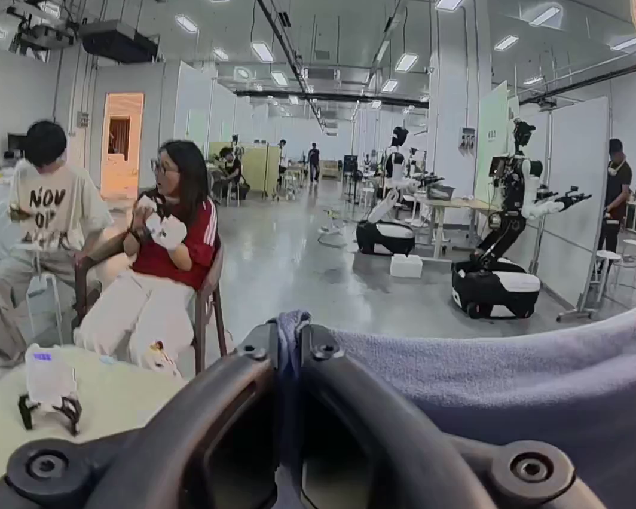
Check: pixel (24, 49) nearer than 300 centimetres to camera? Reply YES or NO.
NO
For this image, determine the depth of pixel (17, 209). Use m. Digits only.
1.282
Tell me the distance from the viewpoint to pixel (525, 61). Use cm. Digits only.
603.9
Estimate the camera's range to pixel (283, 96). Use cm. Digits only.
709.7
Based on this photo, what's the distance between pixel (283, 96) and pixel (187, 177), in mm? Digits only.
6679
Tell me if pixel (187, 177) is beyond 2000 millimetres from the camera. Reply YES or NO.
NO
